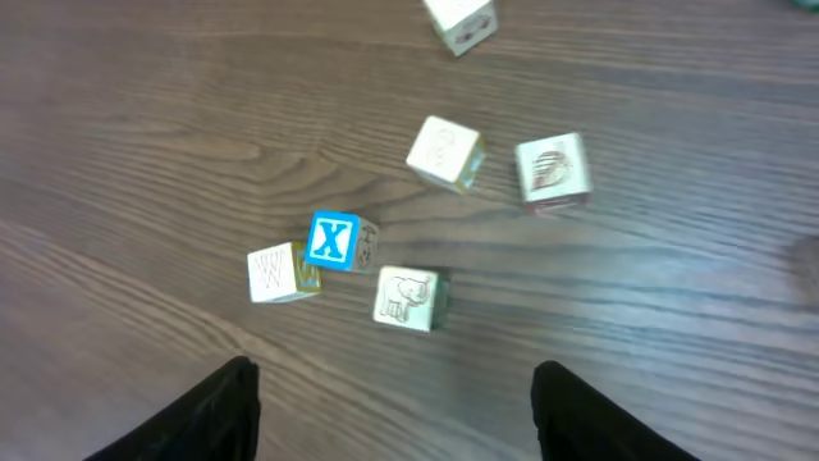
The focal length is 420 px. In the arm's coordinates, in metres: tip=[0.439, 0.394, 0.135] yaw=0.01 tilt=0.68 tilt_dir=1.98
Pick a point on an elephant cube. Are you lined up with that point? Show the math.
Elephant cube: pixel (413, 288)
Spot straight below the gripper: (483, 338)
Gap right in the picture ≈ -0.031 m
Gap up in the picture ≈ 0.025 m
Picture right, in the arm's axes = (cos(yaw), sin(yaw)) = (cos(0.01), sin(0.01)) = (1.000, 0.010)
Picture up, in the arm's axes = (-sin(yaw), cos(yaw)) = (-0.010, 1.000)
Move = gap right × picture right + gap up × picture up = -0.031 × (1.000, 0.010) + 0.025 × (-0.010, 1.000) = (-0.031, 0.025) m
New position = tip + move = (0.439, 0.394) + (-0.031, 0.025) = (0.408, 0.419) m
Length of the move = √((-0.031)² + 0.025²) = 0.040 m
Lined up (within 0.02 m)? 0.040 ≥ 0.02, so no
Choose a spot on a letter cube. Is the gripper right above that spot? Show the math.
Letter cube: pixel (448, 154)
Spot straight below the gripper: (483, 338)
Gap right in the picture ≈ -0.012 m
Gap up in the picture ≈ 0.095 m
Picture right, in the arm's axes = (cos(yaw), sin(yaw)) = (cos(0.01), sin(0.01)) = (1.000, 0.010)
Picture up, in the arm's axes = (-sin(yaw), cos(yaw)) = (-0.010, 1.000)
Move = gap right × picture right + gap up × picture up = -0.012 × (1.000, 0.010) + 0.095 × (-0.010, 1.000) = (-0.013, 0.095) m
New position = tip + move = (0.439, 0.394) + (-0.013, 0.095) = (0.426, 0.489) m
Length of the move = √((-0.013)² + 0.095²) = 0.096 m
Lined up (within 0.02 m)? 0.096 ≥ 0.02, so no
